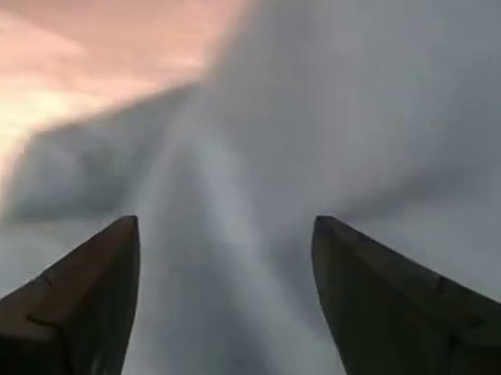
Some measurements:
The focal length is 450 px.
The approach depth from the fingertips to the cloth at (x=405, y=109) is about 0.078 m.
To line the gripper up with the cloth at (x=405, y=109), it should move 0.076 m to the right and 0.012 m up.
